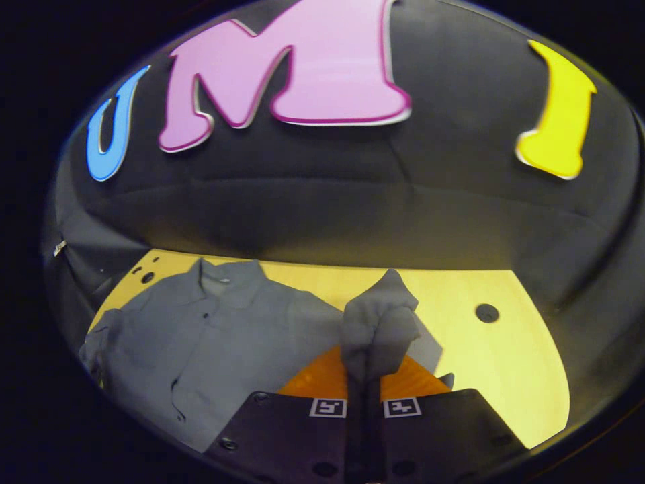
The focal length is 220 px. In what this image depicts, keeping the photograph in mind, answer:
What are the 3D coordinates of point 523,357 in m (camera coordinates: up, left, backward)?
(-0.201, -0.288, -0.167)

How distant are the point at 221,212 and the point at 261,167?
13.7cm

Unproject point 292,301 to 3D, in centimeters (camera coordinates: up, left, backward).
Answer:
(-10.8, 5.1, -33.6)

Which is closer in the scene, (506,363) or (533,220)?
(506,363)

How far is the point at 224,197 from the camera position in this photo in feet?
1.01

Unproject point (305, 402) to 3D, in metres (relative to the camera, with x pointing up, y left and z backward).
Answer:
(-0.071, 0.011, -0.063)

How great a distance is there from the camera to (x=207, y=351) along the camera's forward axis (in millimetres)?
265

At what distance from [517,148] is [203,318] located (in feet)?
1.82

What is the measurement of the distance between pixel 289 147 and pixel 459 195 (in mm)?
218

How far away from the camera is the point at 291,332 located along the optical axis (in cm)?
28.9

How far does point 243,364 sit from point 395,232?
1.041ft

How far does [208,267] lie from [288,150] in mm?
360

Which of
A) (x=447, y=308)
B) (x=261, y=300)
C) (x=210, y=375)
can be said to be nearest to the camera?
(x=210, y=375)

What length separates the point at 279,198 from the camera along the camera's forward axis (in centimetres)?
29.4

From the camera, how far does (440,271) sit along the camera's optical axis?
381 mm

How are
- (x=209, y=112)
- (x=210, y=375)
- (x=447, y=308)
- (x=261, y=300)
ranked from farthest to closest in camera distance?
(x=261, y=300)
(x=447, y=308)
(x=210, y=375)
(x=209, y=112)

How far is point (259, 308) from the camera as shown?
13.36 inches

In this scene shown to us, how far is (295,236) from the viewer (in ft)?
1.20

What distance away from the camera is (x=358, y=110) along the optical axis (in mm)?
169

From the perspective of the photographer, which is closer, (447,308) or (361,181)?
(361,181)

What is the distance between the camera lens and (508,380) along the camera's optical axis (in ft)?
0.49

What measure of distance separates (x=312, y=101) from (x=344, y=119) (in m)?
0.04

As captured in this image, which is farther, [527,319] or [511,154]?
[527,319]
